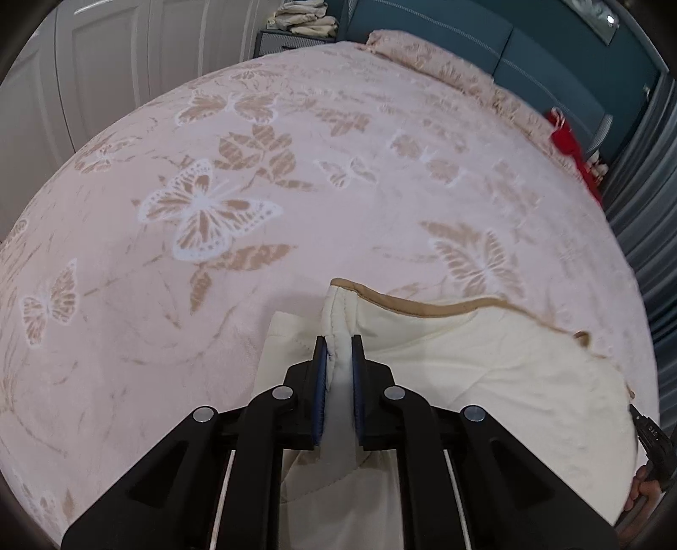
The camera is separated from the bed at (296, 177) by 0.221 m.
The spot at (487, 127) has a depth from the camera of 0.603 m.
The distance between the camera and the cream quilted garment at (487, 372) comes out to 0.151 m.
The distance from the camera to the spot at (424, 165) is 0.307 m.
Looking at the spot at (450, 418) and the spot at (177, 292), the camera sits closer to the spot at (450, 418).
